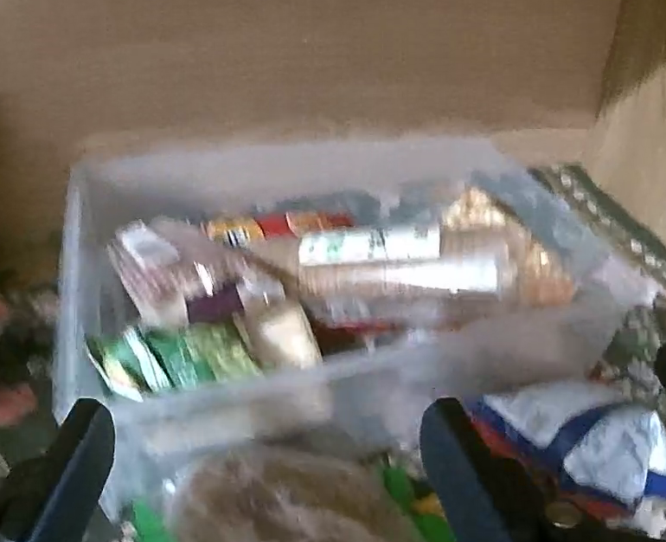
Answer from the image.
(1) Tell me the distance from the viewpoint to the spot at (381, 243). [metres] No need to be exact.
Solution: 0.22 metres
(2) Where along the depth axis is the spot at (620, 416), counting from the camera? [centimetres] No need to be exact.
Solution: 19 centimetres
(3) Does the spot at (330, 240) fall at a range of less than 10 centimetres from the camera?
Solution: no
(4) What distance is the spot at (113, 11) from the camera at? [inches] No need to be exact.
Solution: 10 inches
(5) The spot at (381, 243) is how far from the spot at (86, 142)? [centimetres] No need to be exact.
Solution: 21 centimetres
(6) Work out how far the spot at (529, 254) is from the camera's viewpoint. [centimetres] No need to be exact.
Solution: 25 centimetres
